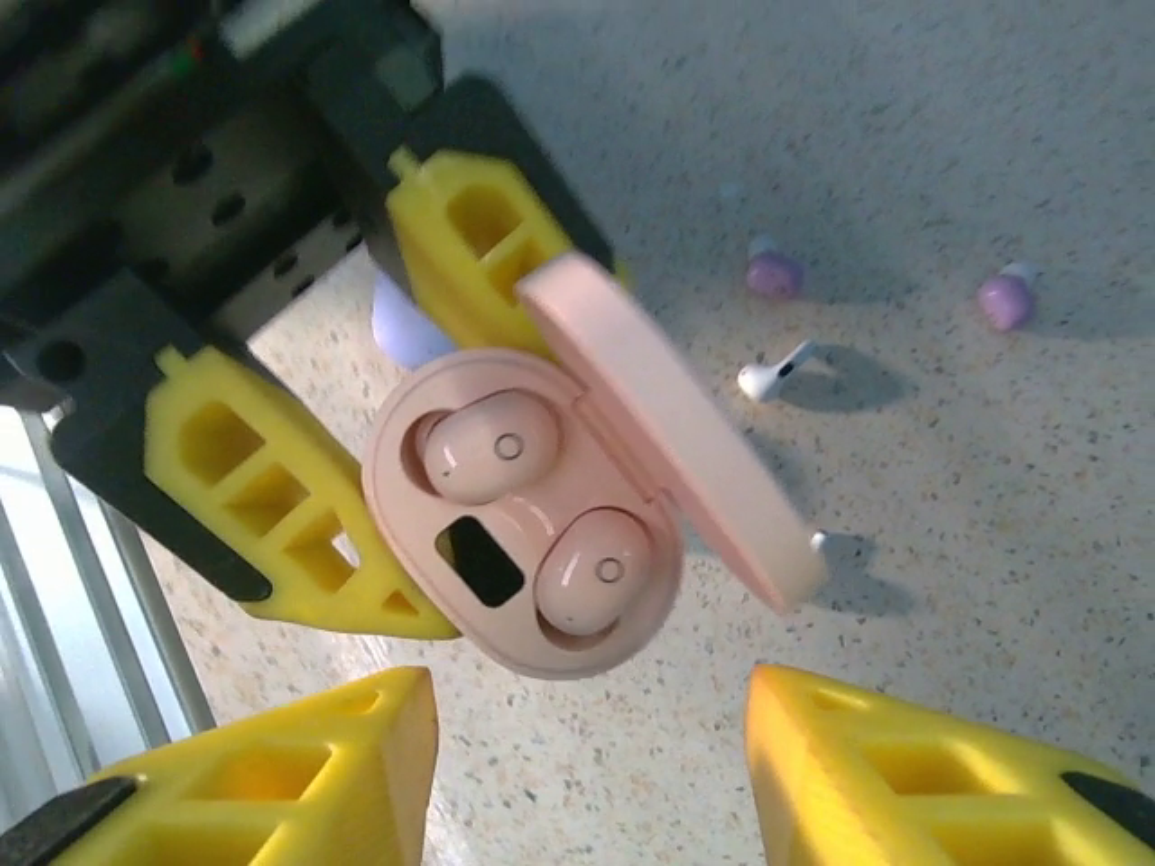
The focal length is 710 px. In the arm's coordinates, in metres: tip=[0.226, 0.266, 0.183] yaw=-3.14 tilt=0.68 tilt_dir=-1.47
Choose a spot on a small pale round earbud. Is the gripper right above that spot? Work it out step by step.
Small pale round earbud: pixel (498, 442)
Spot straight below the gripper: (602, 680)
Gap right in the picture ≈ -0.014 m
Gap up in the picture ≈ 0.036 m
Picture right, in the arm's axes = (cos(yaw), sin(yaw)) = (cos(-3.14), sin(-3.14)) = (-1.000, -0.002)
Picture up, in the arm's axes = (-sin(yaw), cos(yaw)) = (0.002, -1.000)
Move = gap right × picture right + gap up × picture up = -0.014 × (-1.000, -0.002) + 0.036 × (0.002, -1.000) = (0.014, -0.036) m
New position = tip + move = (0.226, 0.266) + (0.014, -0.036) = (0.240, 0.230) m
Length of the move = √(0.014² + (-0.036)²) = 0.039 m
Lined up (within 0.02 m)? 0.039 ≥ 0.02, so no
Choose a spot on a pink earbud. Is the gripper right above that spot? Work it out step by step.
Pink earbud: pixel (596, 569)
Spot straight below the gripper: (602, 680)
Gap right in the picture ≈ 0.000 m
Gap up in the picture ≈ 0.018 m
Picture right, in the arm's axes = (cos(yaw), sin(yaw)) = (cos(-3.14), sin(-3.14)) = (-1.000, -0.002)
Picture up, in the arm's axes = (-sin(yaw), cos(yaw)) = (0.002, -1.000)
Move = gap right × picture right + gap up × picture up = 0.000 × (-1.000, -0.002) + 0.018 × (0.002, -1.000) = (0.000, -0.018) m
New position = tip + move = (0.226, 0.266) + (0.000, -0.018) = (0.226, 0.248) m
Length of the move = √(0.000² + (-0.018)²) = 0.018 m
Lined up (within 0.02 m)? 0.018 < 0.02, so yes
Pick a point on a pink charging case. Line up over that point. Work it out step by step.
Pink charging case: pixel (672, 432)
Spot straight below the gripper: (602, 680)
Gap right in the picture ≈ 0.011 m
Gap up in the picture ≈ 0.032 m
Picture right, in the arm's axes = (cos(yaw), sin(yaw)) = (cos(-3.14), sin(-3.14)) = (-1.000, -0.002)
Picture up, in the arm's axes = (-sin(yaw), cos(yaw)) = (0.002, -1.000)
Move = gap right × picture right + gap up × picture up = 0.011 × (-1.000, -0.002) + 0.032 × (0.002, -1.000) = (-0.011, -0.032) m
New position = tip + move = (0.226, 0.266) + (-0.011, -0.032) = (0.215, 0.234) m
Length of the move = √((-0.011)² + (-0.032)²) = 0.034 m
Lined up before the move (within 0.02 m)? 0.034 ≥ 0.02, so no
